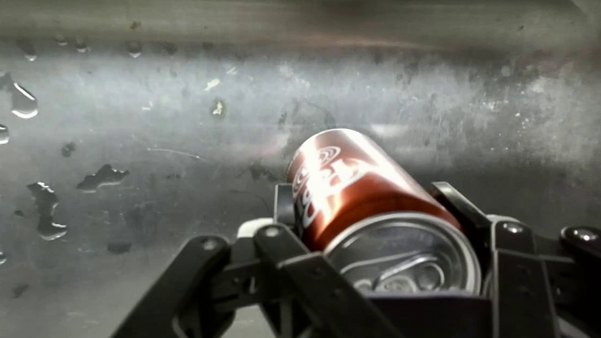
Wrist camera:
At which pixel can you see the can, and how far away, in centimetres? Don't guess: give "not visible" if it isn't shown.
(357, 183), 14.0 cm

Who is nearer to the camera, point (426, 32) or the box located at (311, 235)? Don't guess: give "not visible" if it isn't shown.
not visible

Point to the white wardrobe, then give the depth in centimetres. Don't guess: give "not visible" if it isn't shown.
not visible

